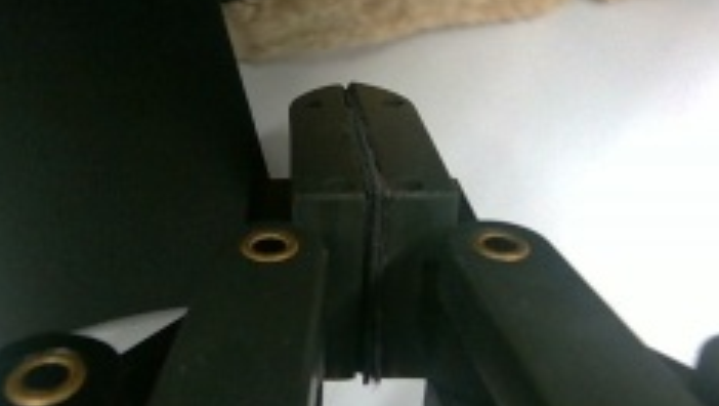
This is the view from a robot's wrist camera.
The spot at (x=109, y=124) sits 0.116 m from the camera.
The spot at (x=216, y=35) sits 0.108 m from the camera.
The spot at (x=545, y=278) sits 0.077 m from the camera.
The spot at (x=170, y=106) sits 0.105 m from the camera.
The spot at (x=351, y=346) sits 0.094 m from the camera.
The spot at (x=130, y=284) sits 0.114 m from the camera.
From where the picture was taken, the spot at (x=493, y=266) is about 0.079 m away.
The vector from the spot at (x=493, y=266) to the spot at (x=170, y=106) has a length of 0.057 m.
